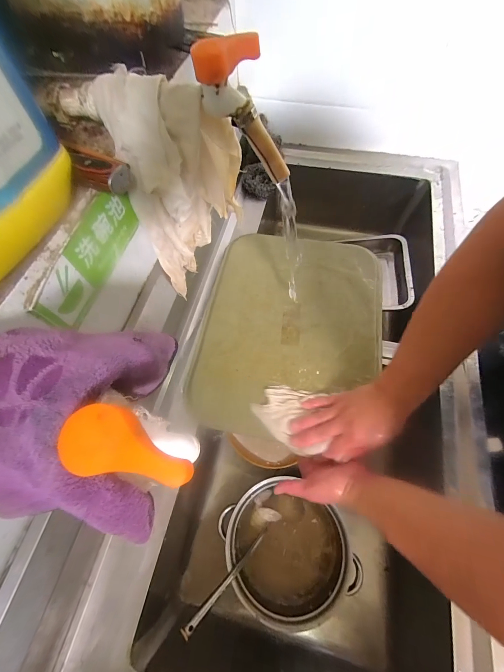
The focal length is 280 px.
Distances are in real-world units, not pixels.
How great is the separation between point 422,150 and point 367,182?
16.75 inches

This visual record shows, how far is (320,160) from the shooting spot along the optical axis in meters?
0.811

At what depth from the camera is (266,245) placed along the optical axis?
0.648 metres

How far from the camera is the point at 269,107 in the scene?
29.81 inches

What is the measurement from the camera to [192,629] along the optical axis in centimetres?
42.9

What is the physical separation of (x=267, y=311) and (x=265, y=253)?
15.5cm

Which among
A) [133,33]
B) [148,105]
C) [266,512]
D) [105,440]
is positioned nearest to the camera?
[105,440]

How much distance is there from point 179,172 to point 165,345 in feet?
0.651

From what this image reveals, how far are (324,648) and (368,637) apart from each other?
86 mm

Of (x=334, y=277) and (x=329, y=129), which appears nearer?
(x=334, y=277)

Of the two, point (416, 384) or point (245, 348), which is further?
point (245, 348)

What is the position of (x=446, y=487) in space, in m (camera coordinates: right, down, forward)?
(0.310, 0.242, 0.442)

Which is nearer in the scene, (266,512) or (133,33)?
(133,33)

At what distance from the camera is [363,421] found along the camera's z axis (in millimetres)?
408

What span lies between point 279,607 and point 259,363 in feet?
1.443

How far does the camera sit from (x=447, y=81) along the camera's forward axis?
871mm

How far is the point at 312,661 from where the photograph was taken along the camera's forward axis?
1.571 ft

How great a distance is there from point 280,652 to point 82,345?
0.636 meters

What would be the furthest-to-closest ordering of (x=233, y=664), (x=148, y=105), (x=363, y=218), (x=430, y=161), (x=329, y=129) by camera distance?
(x=363, y=218)
(x=329, y=129)
(x=430, y=161)
(x=233, y=664)
(x=148, y=105)

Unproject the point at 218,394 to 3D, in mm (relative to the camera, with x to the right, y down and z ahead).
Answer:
(-59, 103, 494)

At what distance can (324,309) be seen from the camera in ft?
1.856

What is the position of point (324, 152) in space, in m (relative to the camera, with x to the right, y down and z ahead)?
(0.214, -0.542, 0.817)

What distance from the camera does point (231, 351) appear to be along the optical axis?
0.524 metres
